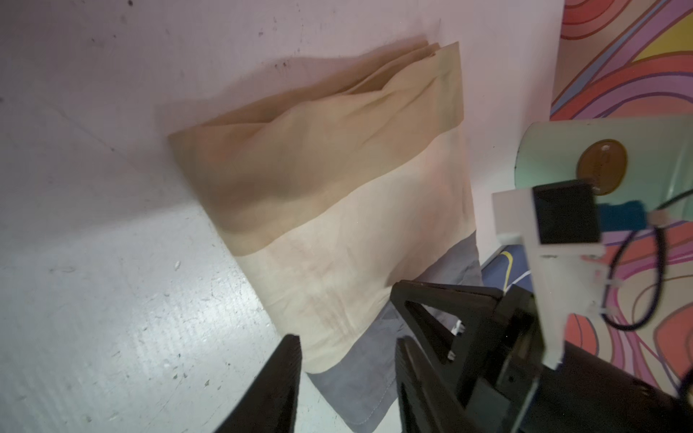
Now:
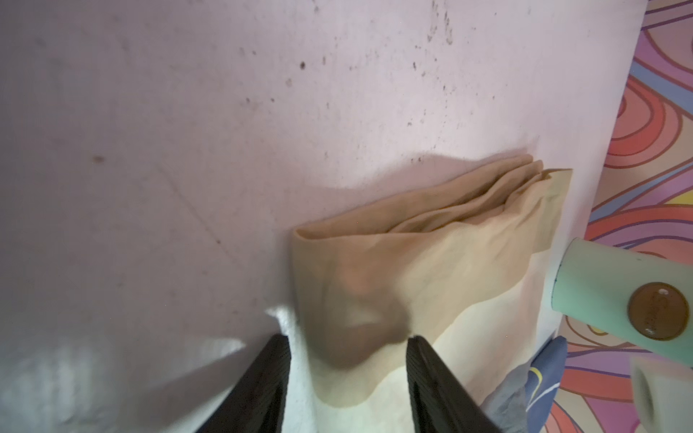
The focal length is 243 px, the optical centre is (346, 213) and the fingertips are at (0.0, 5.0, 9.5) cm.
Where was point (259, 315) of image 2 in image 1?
[169, 202]
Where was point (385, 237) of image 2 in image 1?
[237, 126]
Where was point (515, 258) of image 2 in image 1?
[405, 136]
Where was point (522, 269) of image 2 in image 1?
[419, 147]
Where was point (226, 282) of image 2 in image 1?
[131, 178]
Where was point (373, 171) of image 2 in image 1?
[236, 81]
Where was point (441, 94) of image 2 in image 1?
[288, 1]
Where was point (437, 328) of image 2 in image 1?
[322, 197]
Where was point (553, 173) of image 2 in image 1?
[439, 50]
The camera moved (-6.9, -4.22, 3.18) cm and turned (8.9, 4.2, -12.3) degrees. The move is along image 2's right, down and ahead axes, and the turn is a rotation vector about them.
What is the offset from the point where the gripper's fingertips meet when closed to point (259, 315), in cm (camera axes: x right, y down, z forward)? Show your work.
Match in image 1: (169, 202)
Lens distortion: small
With the camera's turn undone = (169, 202) rotated by (-8.9, -4.2, 12.3) degrees = (145, 199)
Disparity in y = 199 - 315 = -116 px
Pixels from centre = 199 - 213 = -14 px
Depth = (focal length · move down - pixels from centre · move ahead) / disparity = (243 · (-4.22) - (-14) · 3.18) / (-116) = (-1025.46 - (-44.52)) / (-116) = -980.94 / (-116) = 8.5 cm
Right of the camera ≈ -3.1 cm
Down from the camera ≈ 3.4 cm
Offset = (right, down, depth) - fingertips = (-3.1, 3.4, 8.5) - (0.0, 5.0, 9.5) = (-3.1, -1.6, -1.0) cm
Between the fingers? no
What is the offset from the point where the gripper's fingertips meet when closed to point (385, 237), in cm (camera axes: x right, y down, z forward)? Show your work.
Match in image 1: (237, 126)
Lens distortion: small
With the camera's turn undone = (237, 126) rotated by (-8.9, -4.2, 12.3) degrees = (238, 142)
Disparity in x = 238 - 385 = -147 px
Pixels from centre = 238 - 346 = -108 px
Depth = (focal length · move right - pixels from centre · move ahead) / disparity = (243 · (-6.9) - (-108) · 3.18) / (-147) = (-1676.7 - (-343.44)) / (-147) = -1333.26 / (-147) = 9.1 cm
Right of the camera = (x - centre x) · depth / focal length = (385 - 346) · 9.1 / 243 = 1.5 cm
Down from the camera = (y - centre y) · depth / focal length = (237 - 213) · 9.1 / 243 = 0.9 cm
Offset = (right, down, depth) - fingertips = (1.5, 0.9, 9.1) - (0.0, 5.0, 9.5) = (1.5, -4.1, -0.4) cm
Between the fingers? no
